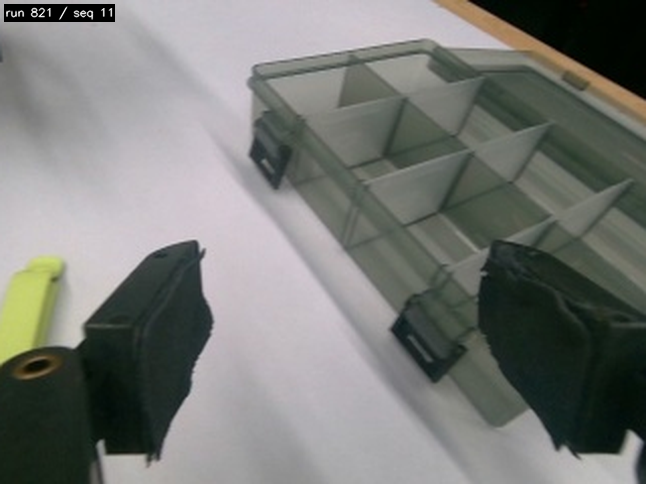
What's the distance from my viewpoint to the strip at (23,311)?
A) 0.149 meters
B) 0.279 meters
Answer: A) 0.149 meters
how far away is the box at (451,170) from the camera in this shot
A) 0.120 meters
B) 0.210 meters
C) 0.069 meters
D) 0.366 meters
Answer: B) 0.210 meters
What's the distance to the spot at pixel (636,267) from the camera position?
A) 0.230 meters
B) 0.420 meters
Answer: A) 0.230 meters
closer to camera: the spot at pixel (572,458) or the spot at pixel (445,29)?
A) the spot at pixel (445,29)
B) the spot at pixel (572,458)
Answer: B) the spot at pixel (572,458)
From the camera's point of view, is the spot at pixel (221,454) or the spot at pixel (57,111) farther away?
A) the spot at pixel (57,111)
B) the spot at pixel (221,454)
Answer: A) the spot at pixel (57,111)
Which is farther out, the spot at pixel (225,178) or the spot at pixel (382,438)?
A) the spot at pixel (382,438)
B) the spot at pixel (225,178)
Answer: B) the spot at pixel (225,178)
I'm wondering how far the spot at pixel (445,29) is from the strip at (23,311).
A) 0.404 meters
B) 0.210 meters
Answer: A) 0.404 meters
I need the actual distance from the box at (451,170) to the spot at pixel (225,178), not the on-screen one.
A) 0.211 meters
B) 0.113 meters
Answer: B) 0.113 meters
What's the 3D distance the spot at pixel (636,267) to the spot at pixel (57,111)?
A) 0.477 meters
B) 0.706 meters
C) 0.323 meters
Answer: C) 0.323 meters
